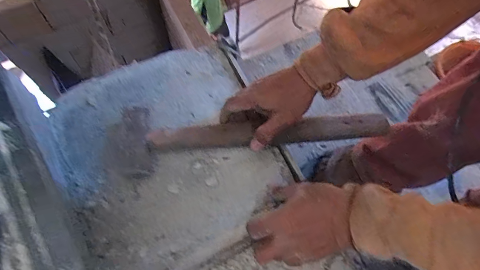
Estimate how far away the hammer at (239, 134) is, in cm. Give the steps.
Edge pixels: (106, 130), (388, 130)
True size across the view ~ 39.8 cm
Size in pixels = 388 - 106 = 282 px
Focal length ~ 320 px
Depth = focal length * true size / size in pixels = 320 * 39.8 / 282 = 45.2 cm
